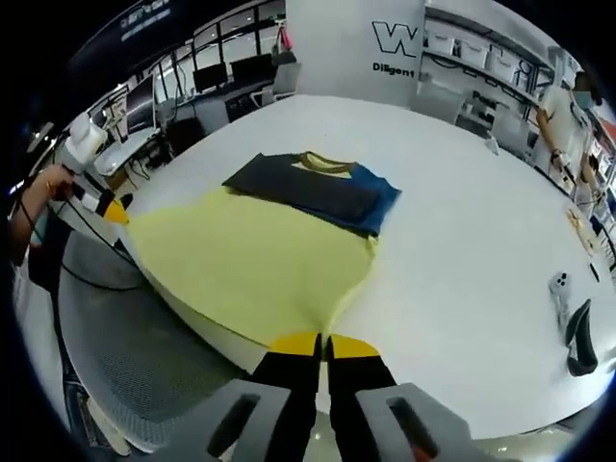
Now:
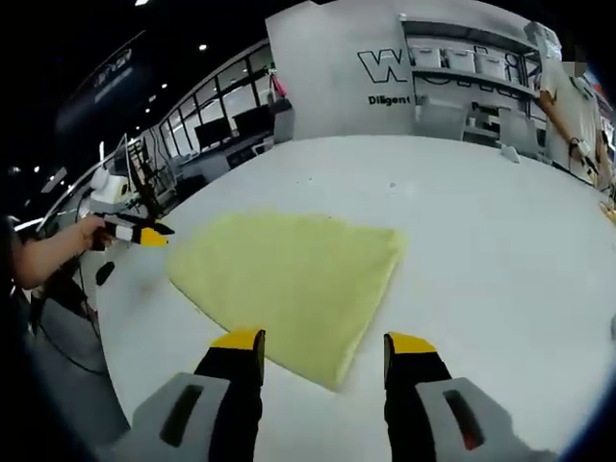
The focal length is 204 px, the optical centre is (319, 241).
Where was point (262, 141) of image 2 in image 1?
[261, 89]
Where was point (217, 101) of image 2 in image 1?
[214, 46]
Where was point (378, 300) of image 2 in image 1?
[393, 212]
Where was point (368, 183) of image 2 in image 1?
[378, 144]
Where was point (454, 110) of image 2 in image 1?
[454, 94]
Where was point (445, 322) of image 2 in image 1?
[430, 229]
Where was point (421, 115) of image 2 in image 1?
[421, 91]
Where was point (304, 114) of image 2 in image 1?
[309, 70]
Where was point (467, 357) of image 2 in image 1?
[443, 249]
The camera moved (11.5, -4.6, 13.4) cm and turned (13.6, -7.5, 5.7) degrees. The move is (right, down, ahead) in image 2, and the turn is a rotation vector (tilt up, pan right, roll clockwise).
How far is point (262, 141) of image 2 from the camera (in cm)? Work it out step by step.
In image 1: (261, 89)
Lens distortion: too large to triangulate
Estimated depth ≈ 220.5 cm
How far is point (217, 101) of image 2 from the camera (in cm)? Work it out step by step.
In image 1: (214, 46)
Lens distortion: too large to triangulate
Estimated depth ≈ 318.7 cm
